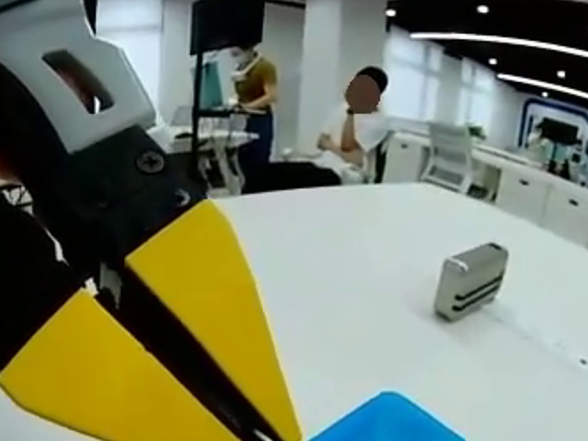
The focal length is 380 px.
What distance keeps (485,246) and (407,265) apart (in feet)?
0.409

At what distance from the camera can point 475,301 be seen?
0.382m

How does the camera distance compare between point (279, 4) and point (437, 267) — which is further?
point (279, 4)

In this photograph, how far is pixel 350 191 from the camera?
0.902 m

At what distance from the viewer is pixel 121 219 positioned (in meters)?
0.063

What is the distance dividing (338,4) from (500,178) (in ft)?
8.154

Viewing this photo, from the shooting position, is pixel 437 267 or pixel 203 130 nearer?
pixel 437 267

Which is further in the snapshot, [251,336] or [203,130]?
[203,130]

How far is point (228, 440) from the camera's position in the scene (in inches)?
2.16

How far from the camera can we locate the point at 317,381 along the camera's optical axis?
10.83 inches

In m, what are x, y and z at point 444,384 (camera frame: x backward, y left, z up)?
(-0.275, -0.129, -0.133)

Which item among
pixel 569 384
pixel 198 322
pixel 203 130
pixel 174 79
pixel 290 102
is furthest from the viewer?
pixel 290 102

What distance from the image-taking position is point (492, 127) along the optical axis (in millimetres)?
5501

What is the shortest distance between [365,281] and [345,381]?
0.612ft

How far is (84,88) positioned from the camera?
0.074 meters

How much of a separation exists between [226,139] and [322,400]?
81.32 inches

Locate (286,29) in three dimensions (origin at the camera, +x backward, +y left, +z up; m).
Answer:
(-4.201, 0.094, 2.384)

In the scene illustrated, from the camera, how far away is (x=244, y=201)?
2.501 ft

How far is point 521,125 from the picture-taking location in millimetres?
5549

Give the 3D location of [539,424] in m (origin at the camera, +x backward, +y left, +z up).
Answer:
(-0.225, -0.204, -0.154)

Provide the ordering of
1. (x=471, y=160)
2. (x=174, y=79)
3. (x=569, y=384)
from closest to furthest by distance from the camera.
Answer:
(x=569, y=384), (x=471, y=160), (x=174, y=79)

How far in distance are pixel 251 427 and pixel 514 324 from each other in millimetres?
413

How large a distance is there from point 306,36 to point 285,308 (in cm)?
416.6
